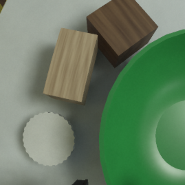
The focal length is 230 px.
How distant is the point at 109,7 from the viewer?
0.545ft

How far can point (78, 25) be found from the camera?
0.206 metres

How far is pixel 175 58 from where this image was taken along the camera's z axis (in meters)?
0.172

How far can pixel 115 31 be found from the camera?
163mm

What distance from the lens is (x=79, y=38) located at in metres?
0.164

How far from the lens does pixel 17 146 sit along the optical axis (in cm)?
19.4

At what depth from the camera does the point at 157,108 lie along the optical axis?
0.189 meters

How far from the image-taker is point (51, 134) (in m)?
0.181

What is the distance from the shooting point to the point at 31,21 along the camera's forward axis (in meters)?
0.208
